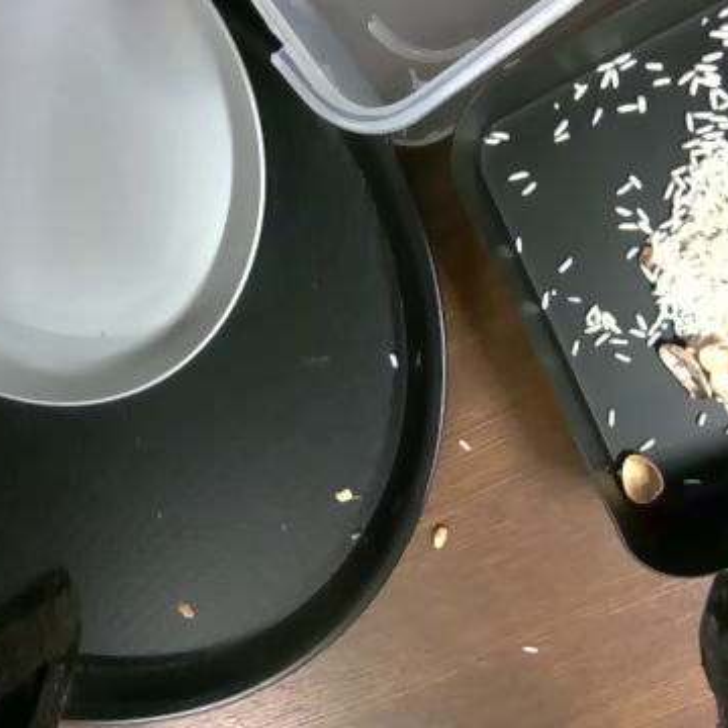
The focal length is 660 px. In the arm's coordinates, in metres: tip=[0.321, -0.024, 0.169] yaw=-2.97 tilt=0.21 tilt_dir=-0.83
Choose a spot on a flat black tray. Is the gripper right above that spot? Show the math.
Flat black tray: pixel (557, 263)
Spot straight below the gripper: (437, 347)
Error right in the picture: about 0.044 m
Error up in the picture: about 0.032 m
Picture right, in the arm's axes = (cos(yaw), sin(yaw)) = (cos(-2.97), sin(-2.97)) = (-0.985, -0.171)
Picture up, in the arm's axes = (-sin(yaw), cos(yaw)) = (0.171, -0.985)
Move = error right * picture right + error up * picture up = 0.044 * (-0.985, -0.171) + 0.032 * (0.171, -0.985) = (-0.038, -0.039) m
New position = tip + move = (0.321, -0.024) + (-0.038, -0.039) = (0.283, -0.063) m
Distance to move = sqrt((-0.038)^2 + (-0.039)^2) = 0.054 m
Lined up (within 0.02 m)? 0.054 >= 0.02, so no
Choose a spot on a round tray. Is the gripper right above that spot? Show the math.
Round tray: pixel (251, 504)
Spot straight below the gripper: (437, 347)
Error right in the picture: about -0.083 m
Error up in the picture: about -0.078 m
Picture right, in the arm's axes = (cos(yaw), sin(yaw)) = (cos(-2.97), sin(-2.97)) = (-0.985, -0.171)
Picture up, in the arm's axes = (-sin(yaw), cos(yaw)) = (0.171, -0.985)
Move = error right * picture right + error up * picture up = -0.083 * (-0.985, -0.171) + (-0.078) * (0.171, -0.985) = (0.068, 0.091) m
New position = tip + move = (0.321, -0.024) + (0.068, 0.091) = (0.389, 0.067) m
Distance to move = sqrt(0.068^2 + 0.091^2) = 0.114 m
Lined up (within 0.02 m)? 0.114 >= 0.02, so no
